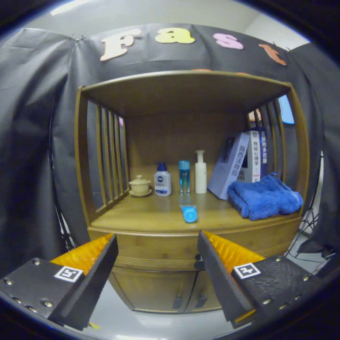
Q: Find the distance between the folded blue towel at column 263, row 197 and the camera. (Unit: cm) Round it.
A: 31 cm
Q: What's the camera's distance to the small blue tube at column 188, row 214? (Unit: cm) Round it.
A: 33 cm
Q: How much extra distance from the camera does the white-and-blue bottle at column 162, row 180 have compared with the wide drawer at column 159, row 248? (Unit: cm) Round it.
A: 27 cm
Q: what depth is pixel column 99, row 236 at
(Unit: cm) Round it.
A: 30 cm
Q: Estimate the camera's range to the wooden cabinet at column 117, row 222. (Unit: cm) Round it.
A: 34 cm
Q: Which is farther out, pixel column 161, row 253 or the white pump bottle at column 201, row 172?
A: The white pump bottle at column 201, row 172
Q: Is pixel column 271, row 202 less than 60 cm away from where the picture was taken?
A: Yep
